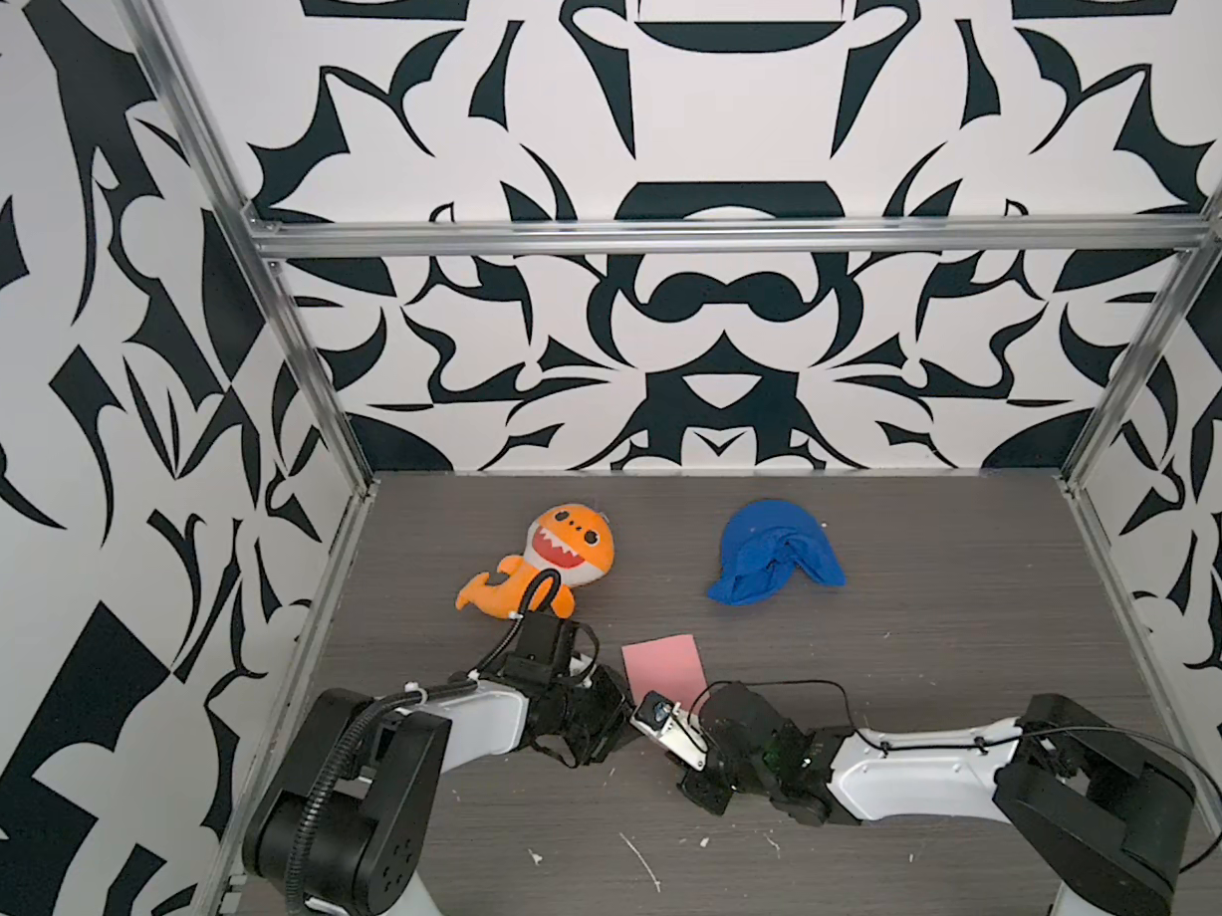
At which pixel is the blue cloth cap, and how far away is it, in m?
(762, 546), 1.065 m
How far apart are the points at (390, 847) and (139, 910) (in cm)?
50.5
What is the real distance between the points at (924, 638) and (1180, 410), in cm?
47.4
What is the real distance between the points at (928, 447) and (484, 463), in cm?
75.0
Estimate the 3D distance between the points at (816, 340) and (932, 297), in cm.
16.9
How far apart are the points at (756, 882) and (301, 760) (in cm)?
53.2
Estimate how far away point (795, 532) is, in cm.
106.7
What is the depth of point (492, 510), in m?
1.264
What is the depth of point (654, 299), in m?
1.052
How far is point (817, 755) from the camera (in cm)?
68.1
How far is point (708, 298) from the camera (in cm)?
104.3
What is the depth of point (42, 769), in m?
0.655
